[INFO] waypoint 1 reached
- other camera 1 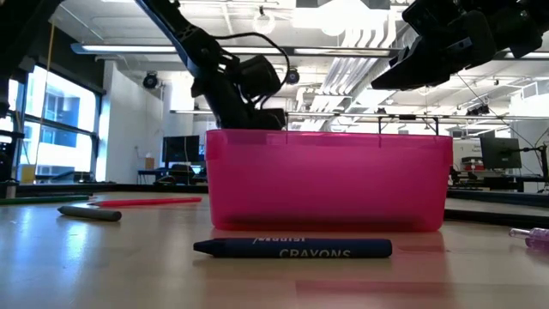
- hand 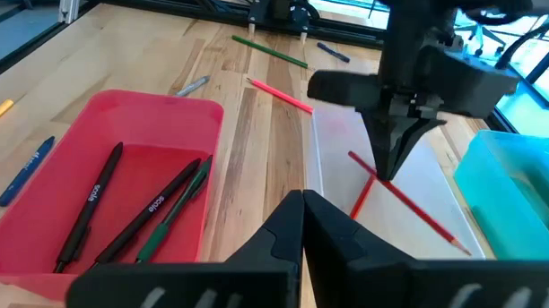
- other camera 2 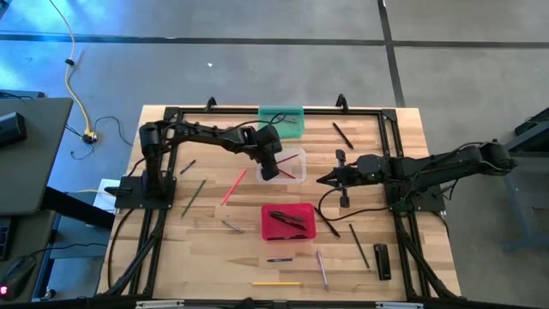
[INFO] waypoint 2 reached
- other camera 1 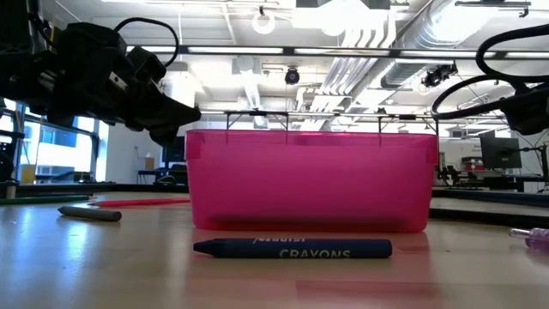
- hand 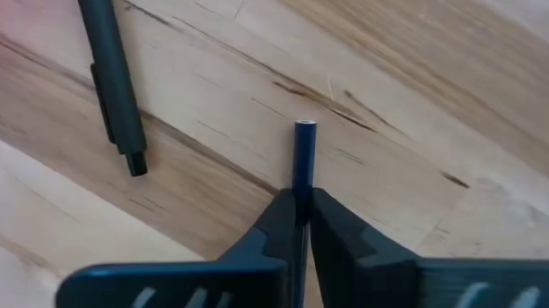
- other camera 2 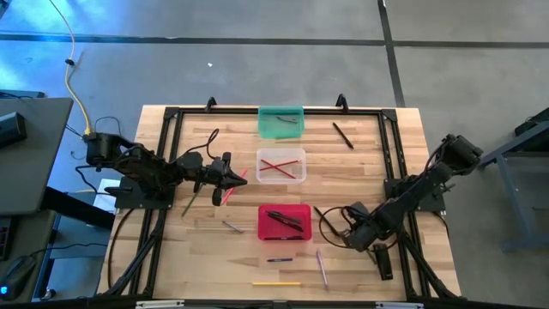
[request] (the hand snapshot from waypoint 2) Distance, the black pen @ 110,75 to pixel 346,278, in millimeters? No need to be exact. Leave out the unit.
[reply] 94
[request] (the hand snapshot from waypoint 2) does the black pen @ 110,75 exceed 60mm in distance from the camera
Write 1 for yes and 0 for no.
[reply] 1
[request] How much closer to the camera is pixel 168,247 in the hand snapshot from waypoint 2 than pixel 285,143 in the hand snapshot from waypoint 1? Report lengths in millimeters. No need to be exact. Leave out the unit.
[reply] 254
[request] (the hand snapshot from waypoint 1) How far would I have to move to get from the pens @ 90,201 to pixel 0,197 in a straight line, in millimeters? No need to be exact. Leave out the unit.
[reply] 81
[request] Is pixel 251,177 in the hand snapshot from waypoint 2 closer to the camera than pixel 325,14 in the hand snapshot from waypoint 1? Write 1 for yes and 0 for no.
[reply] 1
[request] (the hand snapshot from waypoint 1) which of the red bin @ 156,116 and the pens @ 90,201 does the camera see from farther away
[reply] red bin
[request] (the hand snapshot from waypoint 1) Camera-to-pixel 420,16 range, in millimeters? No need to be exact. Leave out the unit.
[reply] 235
